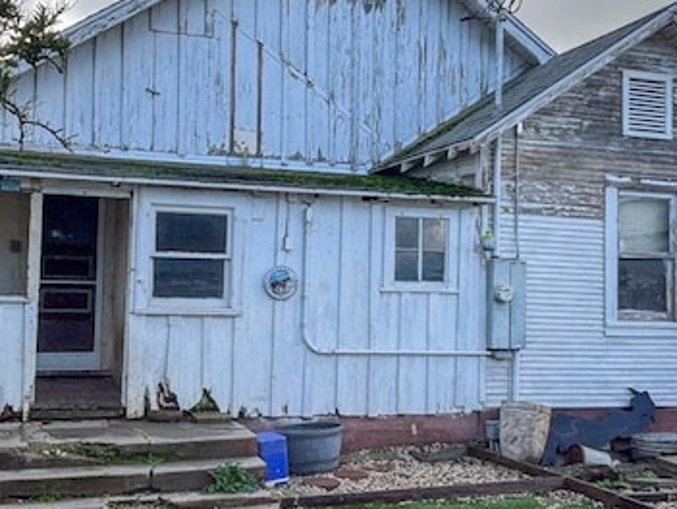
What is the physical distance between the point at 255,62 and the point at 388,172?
2.32 meters

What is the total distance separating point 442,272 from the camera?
29.2ft

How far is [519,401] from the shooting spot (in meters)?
8.93

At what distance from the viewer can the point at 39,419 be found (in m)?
7.46

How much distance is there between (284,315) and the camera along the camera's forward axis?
8.24m

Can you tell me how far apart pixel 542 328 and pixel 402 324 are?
1786mm

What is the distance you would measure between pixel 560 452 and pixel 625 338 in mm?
1743

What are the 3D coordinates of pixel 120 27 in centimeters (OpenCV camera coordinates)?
(-272, -282, 955)

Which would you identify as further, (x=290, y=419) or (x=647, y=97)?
(x=647, y=97)

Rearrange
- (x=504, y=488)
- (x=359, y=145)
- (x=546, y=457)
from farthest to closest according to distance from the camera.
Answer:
(x=359, y=145) > (x=546, y=457) > (x=504, y=488)

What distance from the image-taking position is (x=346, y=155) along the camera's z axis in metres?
10.6

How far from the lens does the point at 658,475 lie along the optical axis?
27.6 ft

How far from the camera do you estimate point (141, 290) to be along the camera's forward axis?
25.4 feet

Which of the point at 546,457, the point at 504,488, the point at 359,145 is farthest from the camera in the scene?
the point at 359,145

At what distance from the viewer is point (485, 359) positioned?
29.5 feet

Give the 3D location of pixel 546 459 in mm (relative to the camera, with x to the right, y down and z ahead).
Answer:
(2247, 2224, 8608)

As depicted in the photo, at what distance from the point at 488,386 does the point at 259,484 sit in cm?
342

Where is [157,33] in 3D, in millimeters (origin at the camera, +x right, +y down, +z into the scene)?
(-2300, -2799, 9733)

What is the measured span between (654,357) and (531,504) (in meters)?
3.64

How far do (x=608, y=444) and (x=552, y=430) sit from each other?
2.95ft

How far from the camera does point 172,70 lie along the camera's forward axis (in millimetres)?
9795

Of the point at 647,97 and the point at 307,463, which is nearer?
the point at 307,463

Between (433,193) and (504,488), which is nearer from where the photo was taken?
(504,488)
